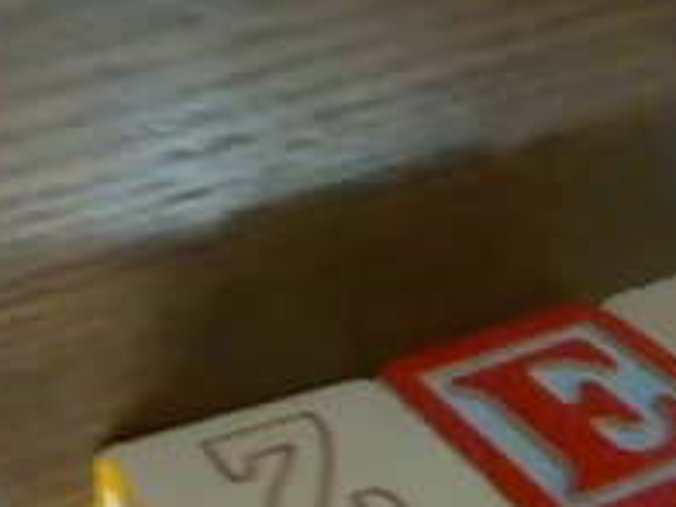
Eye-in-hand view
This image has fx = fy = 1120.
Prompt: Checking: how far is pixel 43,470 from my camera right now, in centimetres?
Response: 10.1

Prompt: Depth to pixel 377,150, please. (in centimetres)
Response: 10.6

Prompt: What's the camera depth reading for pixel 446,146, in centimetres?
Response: 11.0

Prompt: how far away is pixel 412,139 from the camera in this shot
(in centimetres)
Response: 10.8

